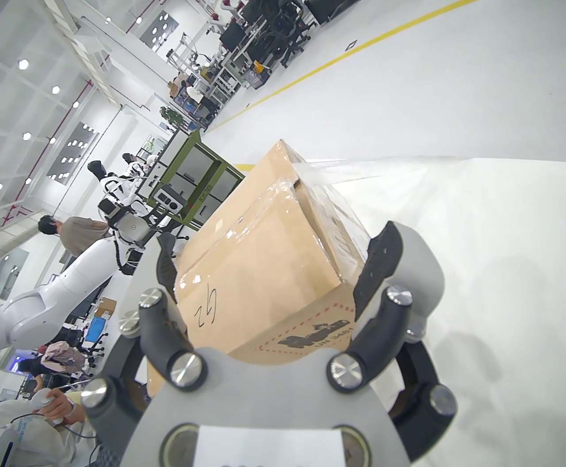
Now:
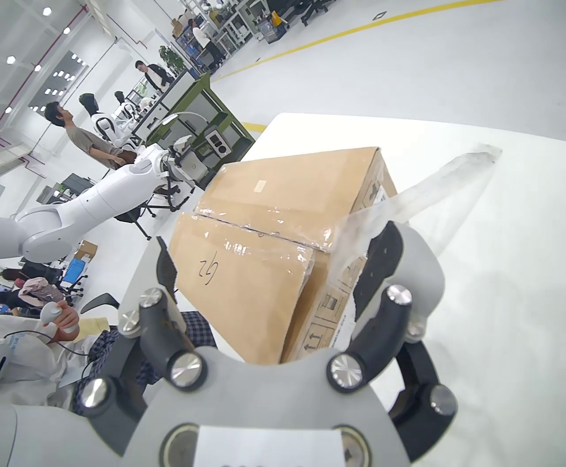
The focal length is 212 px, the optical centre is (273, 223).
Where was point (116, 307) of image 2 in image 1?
hidden
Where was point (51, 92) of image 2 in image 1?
[67, 160]
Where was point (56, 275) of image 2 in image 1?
[77, 337]
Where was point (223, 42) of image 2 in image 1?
[216, 95]
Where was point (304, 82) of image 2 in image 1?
[292, 119]
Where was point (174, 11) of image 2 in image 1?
[169, 75]
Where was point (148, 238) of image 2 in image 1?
hidden
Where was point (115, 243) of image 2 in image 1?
hidden
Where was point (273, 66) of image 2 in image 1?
[262, 108]
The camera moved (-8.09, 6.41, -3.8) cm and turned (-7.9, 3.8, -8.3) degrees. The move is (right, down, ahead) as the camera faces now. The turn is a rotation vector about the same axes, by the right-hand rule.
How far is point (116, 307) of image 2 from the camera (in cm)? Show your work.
Match in image 1: hidden, so can't triangulate
Depth ≈ 93.5 cm
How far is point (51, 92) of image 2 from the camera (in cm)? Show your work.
Match in image 1: (67, 160)
Lens distortion: too large to triangulate
Depth ≈ 416.4 cm
